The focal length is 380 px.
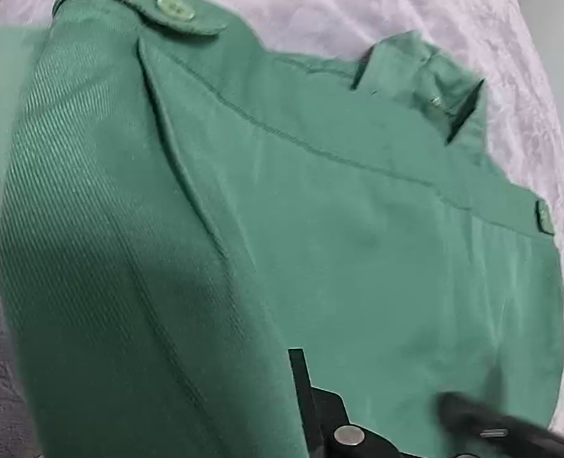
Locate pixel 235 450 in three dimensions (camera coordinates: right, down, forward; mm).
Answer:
(-9, 46, 70)

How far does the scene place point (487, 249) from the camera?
0.28 metres

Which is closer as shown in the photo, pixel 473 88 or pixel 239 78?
pixel 239 78

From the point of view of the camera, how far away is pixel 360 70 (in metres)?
0.25

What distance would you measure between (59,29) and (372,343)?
0.21 metres

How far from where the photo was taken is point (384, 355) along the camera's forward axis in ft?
0.66

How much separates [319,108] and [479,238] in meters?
0.17

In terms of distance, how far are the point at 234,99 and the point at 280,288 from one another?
3.75 inches

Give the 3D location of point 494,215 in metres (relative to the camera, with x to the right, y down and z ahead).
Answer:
(0.188, -0.015, 0.303)

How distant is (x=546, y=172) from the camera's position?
0.46 m

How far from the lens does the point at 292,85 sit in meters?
0.21

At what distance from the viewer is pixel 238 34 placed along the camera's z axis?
0.20m

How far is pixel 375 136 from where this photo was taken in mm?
232

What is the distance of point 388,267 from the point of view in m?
0.21

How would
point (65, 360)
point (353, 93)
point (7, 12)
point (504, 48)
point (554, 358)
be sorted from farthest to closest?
point (504, 48), point (554, 358), point (353, 93), point (7, 12), point (65, 360)

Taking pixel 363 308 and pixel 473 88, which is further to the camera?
pixel 473 88

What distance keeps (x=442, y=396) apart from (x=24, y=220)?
0.25 meters

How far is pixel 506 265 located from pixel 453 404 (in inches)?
5.69

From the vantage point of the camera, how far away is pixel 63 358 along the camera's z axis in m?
0.07

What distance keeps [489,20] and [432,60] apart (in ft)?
1.23

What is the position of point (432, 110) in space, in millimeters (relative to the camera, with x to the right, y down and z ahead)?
(118, -94, 275)

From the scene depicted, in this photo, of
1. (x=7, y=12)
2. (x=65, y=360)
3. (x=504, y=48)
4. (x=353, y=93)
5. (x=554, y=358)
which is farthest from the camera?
(x=504, y=48)

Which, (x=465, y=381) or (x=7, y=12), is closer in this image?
(x=7, y=12)
